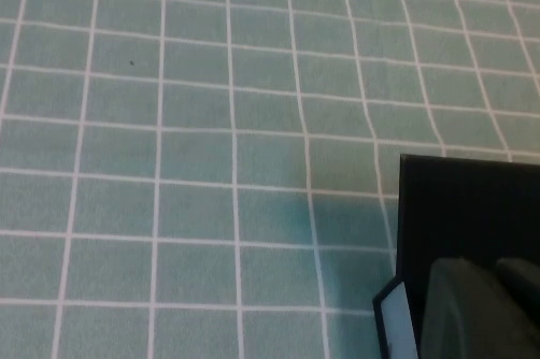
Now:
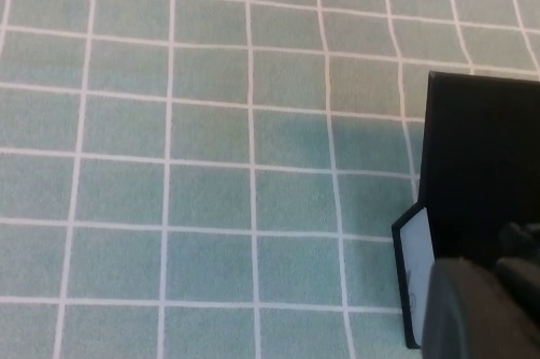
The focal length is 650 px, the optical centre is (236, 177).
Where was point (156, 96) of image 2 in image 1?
[145, 177]
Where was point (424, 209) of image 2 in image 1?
[402, 283]
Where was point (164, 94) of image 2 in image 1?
[152, 175]
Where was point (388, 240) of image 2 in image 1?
[370, 313]
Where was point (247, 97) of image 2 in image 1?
[232, 177]
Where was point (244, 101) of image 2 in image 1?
[229, 181]
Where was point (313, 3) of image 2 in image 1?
[292, 89]
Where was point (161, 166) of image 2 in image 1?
[150, 244]
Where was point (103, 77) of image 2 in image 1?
[95, 161]
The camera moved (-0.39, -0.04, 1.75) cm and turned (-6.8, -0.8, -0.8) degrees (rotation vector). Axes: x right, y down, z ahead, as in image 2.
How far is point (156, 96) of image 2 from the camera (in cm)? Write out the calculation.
Same point in image 1: (145, 177)
Lens distortion: small
Without the rotation = (145, 177) rotated by (6.8, 0.8, 0.8) degrees = (154, 98)
Disparity in x = 154 - 156 = -2 px, too small to triangulate
Depth: about 38.8 cm
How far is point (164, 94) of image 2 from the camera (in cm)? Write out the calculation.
Same point in image 1: (152, 175)
Lens distortion: small
Without the rotation = (152, 175) rotated by (6.8, 0.8, 0.8) degrees = (161, 96)
Disparity in x = 161 - 164 = -3 px, too small to triangulate
Depth: about 38.9 cm
